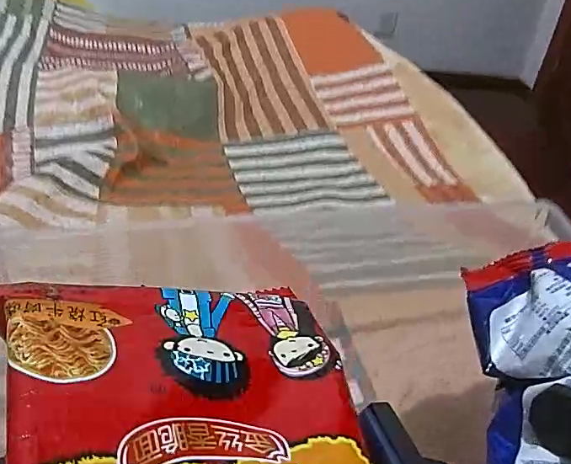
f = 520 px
Query: What's the camera depth reading for the spot at (114, 377), in cm?
Result: 9.3 cm.
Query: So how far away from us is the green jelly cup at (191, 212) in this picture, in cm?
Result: I can't answer that: there isn't a green jelly cup in the photo.
Query: Range to the patchwork striped blanket at (45, 138), in cm?
Result: 41.6 cm.
Query: What's the depth of the spot at (30, 253) in this frame, in cm?
Result: 29.2 cm.
